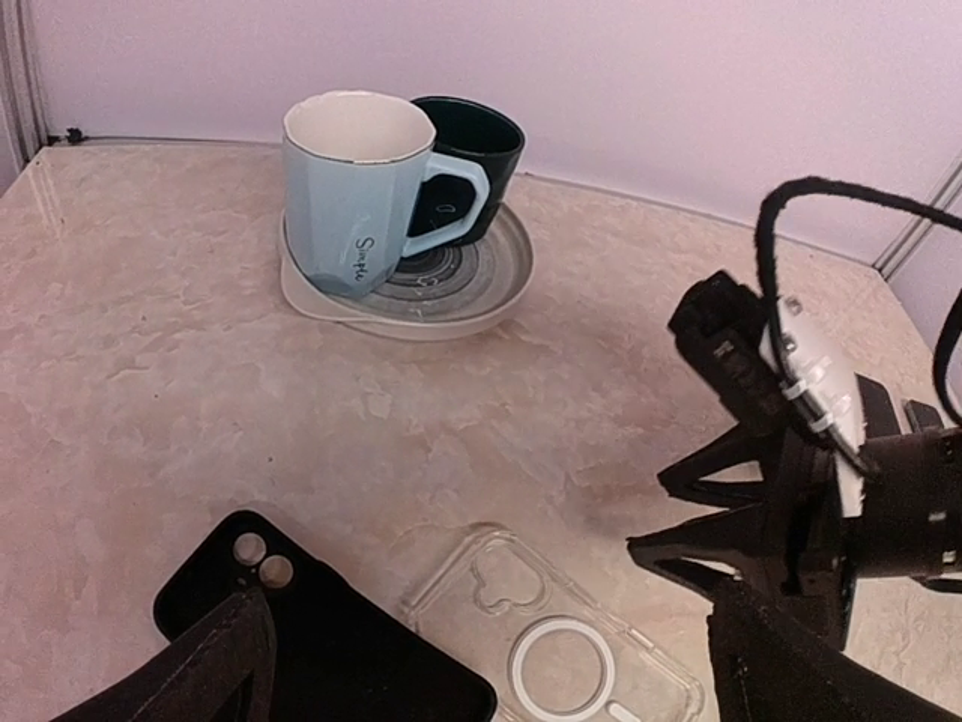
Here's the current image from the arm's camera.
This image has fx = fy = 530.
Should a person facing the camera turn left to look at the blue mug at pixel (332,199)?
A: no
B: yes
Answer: A
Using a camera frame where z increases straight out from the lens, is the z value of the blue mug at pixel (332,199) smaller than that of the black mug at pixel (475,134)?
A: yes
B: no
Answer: A
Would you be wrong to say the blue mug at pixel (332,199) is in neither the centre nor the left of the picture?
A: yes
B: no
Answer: A
